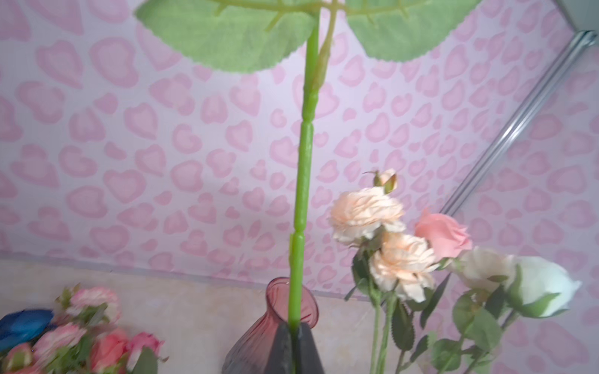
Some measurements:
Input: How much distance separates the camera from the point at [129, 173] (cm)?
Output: 49.6cm
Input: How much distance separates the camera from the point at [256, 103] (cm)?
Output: 52.3cm
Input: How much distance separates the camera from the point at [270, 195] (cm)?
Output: 63.2cm
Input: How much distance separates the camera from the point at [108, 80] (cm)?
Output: 42.2cm
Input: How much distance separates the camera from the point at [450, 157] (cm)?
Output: 77.2cm
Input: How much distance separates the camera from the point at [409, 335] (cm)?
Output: 29.7cm
